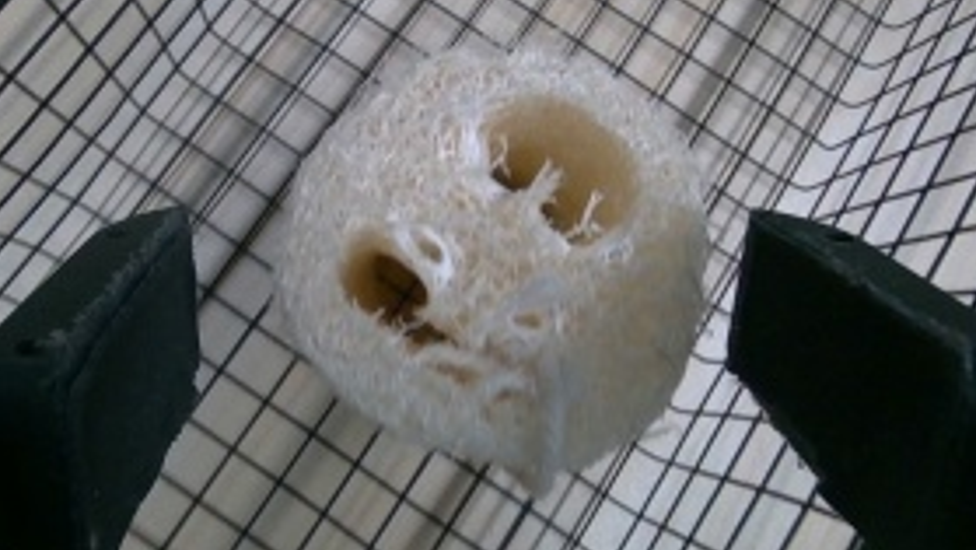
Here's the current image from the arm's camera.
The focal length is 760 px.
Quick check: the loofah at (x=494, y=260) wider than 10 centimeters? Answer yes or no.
No.

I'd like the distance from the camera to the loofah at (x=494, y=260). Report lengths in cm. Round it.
10 centimeters.

